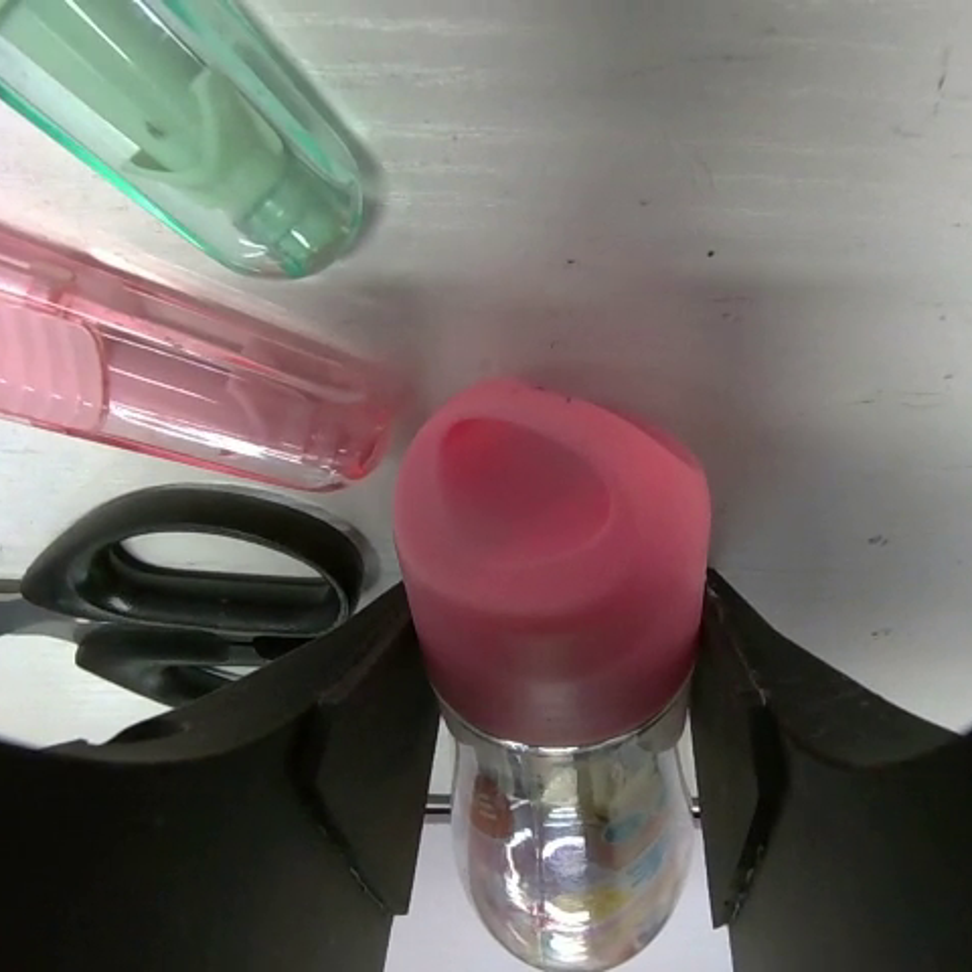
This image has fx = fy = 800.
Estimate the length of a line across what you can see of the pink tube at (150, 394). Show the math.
Physical size ≈ 2.3 cm
Edges: (131, 449), (185, 298)
Size in the image = √((185 − 131)² + (449 − 298)²) = 160 px
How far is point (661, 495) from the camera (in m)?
0.109
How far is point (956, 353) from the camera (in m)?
0.113
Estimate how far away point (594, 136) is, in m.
0.093
